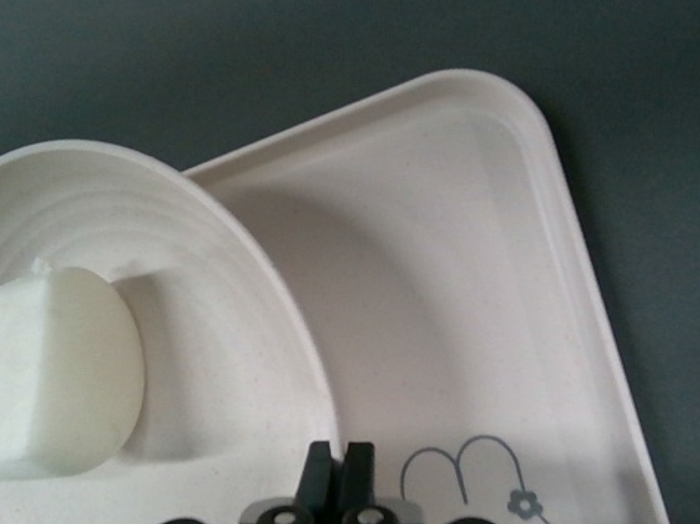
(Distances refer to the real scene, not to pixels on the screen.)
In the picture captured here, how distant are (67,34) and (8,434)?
0.204m

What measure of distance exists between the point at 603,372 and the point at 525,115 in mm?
86

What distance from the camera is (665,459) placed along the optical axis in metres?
0.169

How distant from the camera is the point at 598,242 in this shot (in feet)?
0.600

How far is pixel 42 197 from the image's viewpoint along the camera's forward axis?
0.175m

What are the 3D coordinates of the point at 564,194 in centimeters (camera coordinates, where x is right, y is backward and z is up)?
(6.8, -18.0, 2.2)

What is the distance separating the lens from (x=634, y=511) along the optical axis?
0.167m

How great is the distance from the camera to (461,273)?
0.194m

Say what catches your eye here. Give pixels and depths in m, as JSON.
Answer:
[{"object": "plate", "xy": [217, 371], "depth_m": 0.177}, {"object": "tray", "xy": [480, 266], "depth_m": 0.191}, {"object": "bun", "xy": [46, 371], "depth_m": 0.152}]

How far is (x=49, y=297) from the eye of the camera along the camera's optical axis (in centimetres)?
15.9

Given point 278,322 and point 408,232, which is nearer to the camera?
point 278,322

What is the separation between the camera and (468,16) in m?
0.207

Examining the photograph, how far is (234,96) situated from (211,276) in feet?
0.318

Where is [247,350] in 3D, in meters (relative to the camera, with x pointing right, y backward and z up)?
(-0.031, -0.173, -0.027)

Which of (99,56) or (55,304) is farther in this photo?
(99,56)

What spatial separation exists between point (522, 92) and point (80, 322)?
0.153m

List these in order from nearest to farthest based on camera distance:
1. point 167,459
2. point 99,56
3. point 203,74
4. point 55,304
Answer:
1. point 55,304
2. point 167,459
3. point 203,74
4. point 99,56

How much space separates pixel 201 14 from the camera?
249 mm
